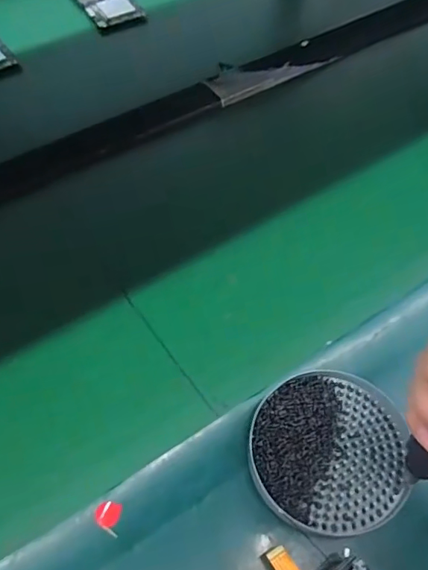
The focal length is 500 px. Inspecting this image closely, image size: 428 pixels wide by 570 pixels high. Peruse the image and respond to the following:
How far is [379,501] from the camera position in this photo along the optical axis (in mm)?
324

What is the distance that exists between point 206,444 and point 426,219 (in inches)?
13.29

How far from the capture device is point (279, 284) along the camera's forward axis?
1.592ft

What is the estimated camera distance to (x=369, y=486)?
32.9cm

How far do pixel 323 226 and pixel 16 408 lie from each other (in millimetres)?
341

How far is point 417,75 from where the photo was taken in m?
0.709

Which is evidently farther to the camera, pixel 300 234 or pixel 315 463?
pixel 300 234

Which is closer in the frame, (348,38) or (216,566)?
(216,566)

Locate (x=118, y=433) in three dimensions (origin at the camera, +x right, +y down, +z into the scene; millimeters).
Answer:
(-75, 118, 380)

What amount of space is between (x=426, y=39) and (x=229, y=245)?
0.431 metres

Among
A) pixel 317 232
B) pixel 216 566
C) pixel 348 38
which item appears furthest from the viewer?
pixel 348 38

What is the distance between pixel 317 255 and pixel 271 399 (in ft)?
0.661

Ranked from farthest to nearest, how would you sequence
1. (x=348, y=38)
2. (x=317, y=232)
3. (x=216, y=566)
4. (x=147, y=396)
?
(x=348, y=38) → (x=317, y=232) → (x=147, y=396) → (x=216, y=566)

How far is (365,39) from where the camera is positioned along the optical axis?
2.267ft

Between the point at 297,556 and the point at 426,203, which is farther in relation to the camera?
the point at 426,203

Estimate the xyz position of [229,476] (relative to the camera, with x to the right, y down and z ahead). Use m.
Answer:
(0.011, 0.136, 0.338)

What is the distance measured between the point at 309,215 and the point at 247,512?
0.313 m

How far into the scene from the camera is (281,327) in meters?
0.458

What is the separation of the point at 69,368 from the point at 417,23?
25.11 inches

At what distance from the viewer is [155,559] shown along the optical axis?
0.309 m

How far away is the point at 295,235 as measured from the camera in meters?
0.520

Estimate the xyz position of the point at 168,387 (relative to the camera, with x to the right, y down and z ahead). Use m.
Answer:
(-0.037, 0.084, 0.392)

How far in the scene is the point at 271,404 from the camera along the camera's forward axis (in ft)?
1.145
